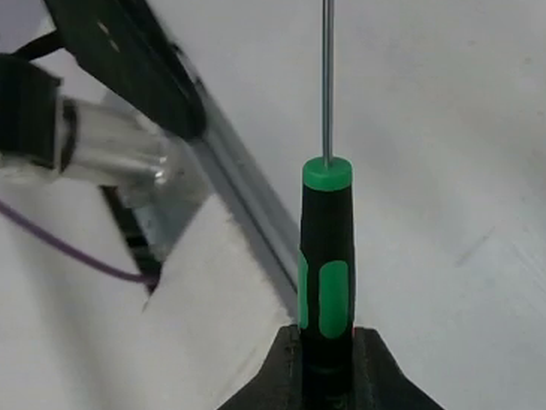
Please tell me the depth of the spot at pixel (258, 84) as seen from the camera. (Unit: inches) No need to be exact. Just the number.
18
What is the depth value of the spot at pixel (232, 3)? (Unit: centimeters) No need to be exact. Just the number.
49
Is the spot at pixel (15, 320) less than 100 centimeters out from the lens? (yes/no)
Yes.
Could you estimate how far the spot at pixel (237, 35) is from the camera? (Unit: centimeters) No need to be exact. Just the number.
48
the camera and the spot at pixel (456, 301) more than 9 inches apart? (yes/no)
Yes.
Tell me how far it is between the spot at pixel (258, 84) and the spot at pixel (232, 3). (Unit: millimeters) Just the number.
81
